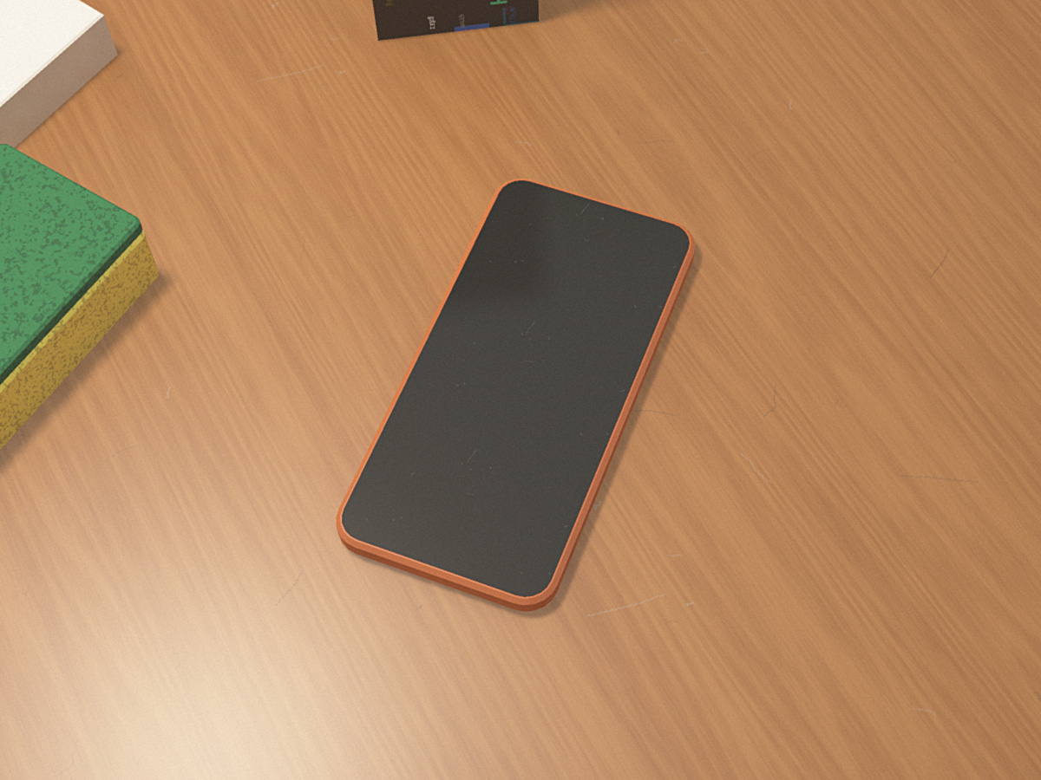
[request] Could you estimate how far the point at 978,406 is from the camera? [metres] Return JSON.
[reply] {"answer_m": 0.559}
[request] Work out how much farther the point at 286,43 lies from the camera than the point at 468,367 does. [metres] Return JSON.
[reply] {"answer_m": 0.084}
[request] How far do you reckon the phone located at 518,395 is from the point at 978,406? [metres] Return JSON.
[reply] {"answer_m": 0.151}
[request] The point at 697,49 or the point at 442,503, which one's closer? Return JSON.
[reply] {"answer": "point at 442,503"}
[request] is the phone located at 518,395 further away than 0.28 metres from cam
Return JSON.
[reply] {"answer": true}
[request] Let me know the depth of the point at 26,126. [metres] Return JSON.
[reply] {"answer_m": 0.623}
